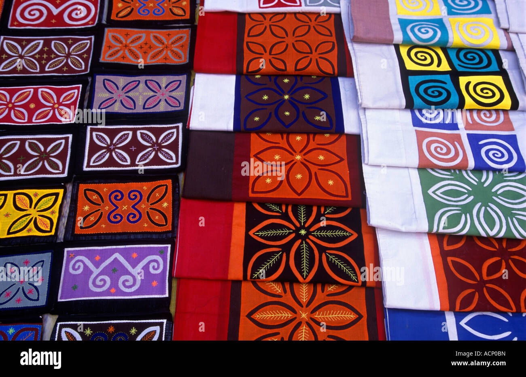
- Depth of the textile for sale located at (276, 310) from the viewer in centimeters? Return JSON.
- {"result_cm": 111}
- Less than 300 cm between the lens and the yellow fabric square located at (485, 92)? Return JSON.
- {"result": true}
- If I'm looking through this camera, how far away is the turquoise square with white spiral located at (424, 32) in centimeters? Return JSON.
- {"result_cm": 133}
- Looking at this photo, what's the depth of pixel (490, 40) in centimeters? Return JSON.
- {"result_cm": 133}
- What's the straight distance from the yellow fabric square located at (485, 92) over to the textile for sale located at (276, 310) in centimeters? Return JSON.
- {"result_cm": 70}
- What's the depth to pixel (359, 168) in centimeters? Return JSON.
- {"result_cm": 123}
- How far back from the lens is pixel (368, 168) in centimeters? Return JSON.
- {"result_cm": 121}
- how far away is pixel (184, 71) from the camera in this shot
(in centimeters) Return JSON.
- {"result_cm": 139}
